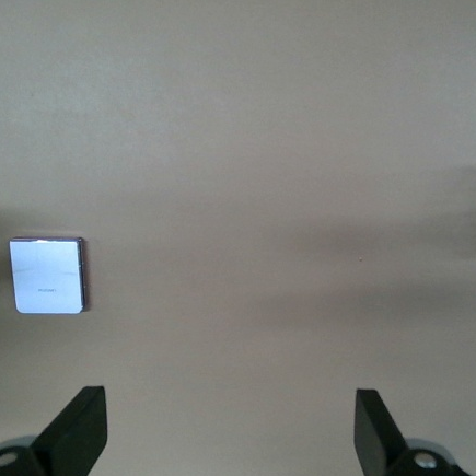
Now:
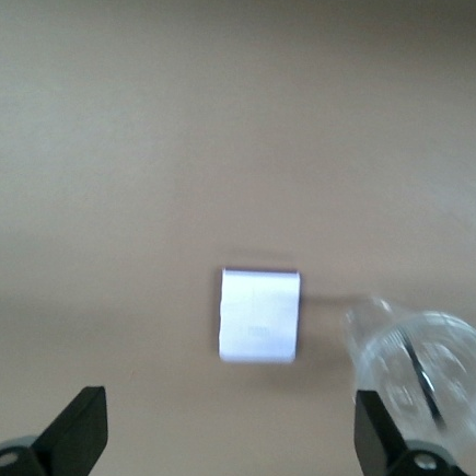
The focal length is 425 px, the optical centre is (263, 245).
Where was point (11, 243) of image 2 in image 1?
[244, 156]
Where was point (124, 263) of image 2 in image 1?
[346, 158]
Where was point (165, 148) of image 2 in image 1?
[373, 43]
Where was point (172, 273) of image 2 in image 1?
[389, 160]
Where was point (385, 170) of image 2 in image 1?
out of view
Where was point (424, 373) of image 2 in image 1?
out of view
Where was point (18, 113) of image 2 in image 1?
[235, 33]
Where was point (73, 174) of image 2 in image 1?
[292, 83]
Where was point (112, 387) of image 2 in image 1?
[345, 272]
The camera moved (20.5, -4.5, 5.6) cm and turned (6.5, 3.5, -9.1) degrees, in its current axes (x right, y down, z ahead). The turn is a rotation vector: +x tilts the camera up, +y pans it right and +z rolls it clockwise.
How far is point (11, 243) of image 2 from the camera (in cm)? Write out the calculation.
In image 1: (244, 156)
Lens distortion: small
With the camera's turn undone = (244, 156) rotated by (-6.5, -3.5, 9.1) degrees = (229, 201)
Shift in x = 229 - 11 = 218 px
Pixels from centre = 229 - 263 = -34 px
Depth = (focal length × move right - pixels from centre × move ahead) / shift = (425 × 20.5 - (-34) × 5.6) / 218 = (8712.5 - (-190.4)) / 218 = 8902.9 / 218 = 40.8 cm
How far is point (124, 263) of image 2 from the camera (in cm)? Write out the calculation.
In image 1: (346, 158)
Lens distortion: small
With the camera's turn undone = (346, 158) rotated by (-6.5, -3.5, 9.1) degrees = (327, 220)
Shift in x = 327 - 124 = 203 px
Pixels from centre = 327 - 263 = 64 px
Depth = (focal length × move right - pixels from centre × move ahead) / shift = (425 × 20.5 - 64 × 5.6) / 203 = (8712.5 - 358.4) / 203 = 8354.1 / 203 = 41.2 cm
